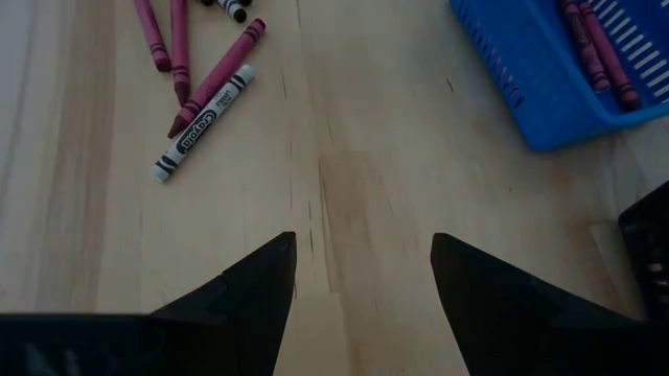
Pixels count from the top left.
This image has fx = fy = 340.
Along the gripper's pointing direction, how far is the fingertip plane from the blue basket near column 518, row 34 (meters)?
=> 0.091 m
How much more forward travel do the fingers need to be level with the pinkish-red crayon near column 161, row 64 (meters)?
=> 0.112 m
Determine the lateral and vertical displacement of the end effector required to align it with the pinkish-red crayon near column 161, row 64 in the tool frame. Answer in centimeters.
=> 11.2 cm to the left, then 5.8 cm up
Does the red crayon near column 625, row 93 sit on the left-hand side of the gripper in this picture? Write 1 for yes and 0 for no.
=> 0
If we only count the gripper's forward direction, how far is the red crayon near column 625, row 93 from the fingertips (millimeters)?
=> 118 mm
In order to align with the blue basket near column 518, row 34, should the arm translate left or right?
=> Right
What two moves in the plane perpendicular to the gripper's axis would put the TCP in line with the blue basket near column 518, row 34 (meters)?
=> 0.082 m to the right, then 0.072 m up
